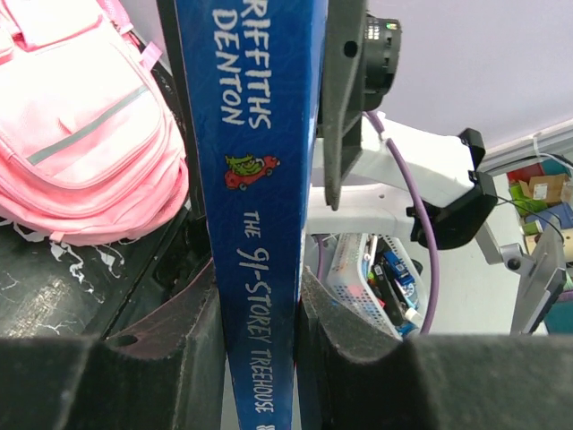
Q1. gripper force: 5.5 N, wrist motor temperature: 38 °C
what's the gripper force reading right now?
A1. 5.5 N

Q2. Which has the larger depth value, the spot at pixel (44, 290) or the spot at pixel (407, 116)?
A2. spot at pixel (407, 116)

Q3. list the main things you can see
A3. a blue book, a pink bag, a robot arm, gripper fingers, a purple cable, a clear container of small items

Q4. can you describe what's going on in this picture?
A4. a dark gripper is at the bottom of the view, with the blue spine of a book called the 91-storey treehouse right at its jaws. behind it there's a white and black robot arm with a purple cable, plus a pink bag on a dark, worn-looking surface. a clear container of odds and ends and some colourful clutter sit further back.

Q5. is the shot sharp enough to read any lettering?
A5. yes, it's clear enough that the white lettering is easy to read.

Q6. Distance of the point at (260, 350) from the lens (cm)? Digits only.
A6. 12.2

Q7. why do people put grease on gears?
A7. it cuts friction and wear so the teeth run smoothly and last longer.

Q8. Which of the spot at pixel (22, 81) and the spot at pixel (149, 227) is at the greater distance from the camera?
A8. spot at pixel (149, 227)

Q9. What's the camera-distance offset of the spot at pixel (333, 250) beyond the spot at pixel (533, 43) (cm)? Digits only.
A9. 37.3

